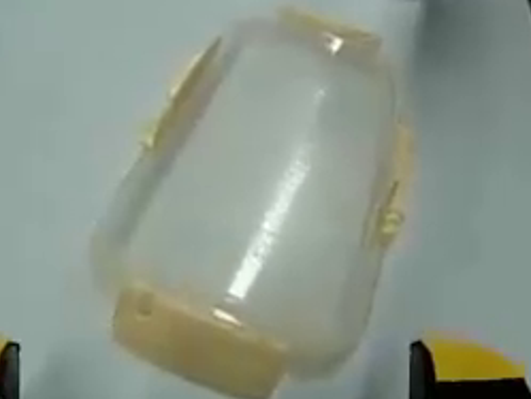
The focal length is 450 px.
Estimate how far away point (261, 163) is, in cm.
20.7
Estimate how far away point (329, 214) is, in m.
0.191
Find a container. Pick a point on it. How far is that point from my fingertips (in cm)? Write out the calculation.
Where the fingertips would meet: at (225, 311), depth ~ 12.4 cm
Container: at (250, 227), depth ~ 18.5 cm
Ahead = object depth - fingertip depth = 18.5 - 12.4 = 6.1 cm
Right of the fingertips ~ 0.9 cm
Down from the fingertips ~ -1.3 cm
Straight-line distance = sqrt(ahead**2 + right**2 + down**2) = sqrt(6.1**2 + 0.9**2 + (-1.3)**2) = 6.3 cm
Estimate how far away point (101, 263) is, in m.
0.170
